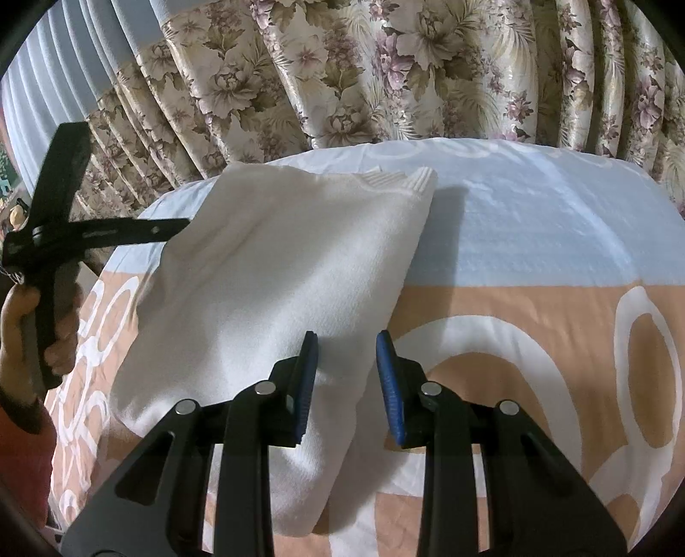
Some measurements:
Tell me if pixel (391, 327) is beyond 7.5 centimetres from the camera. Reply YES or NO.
YES.
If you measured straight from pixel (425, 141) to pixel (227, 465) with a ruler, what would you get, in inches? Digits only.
15.2
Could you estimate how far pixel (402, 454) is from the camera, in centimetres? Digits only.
12.2
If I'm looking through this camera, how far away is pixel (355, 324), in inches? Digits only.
5.8
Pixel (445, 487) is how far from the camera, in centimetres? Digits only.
4.0
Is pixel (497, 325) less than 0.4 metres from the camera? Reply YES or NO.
YES.
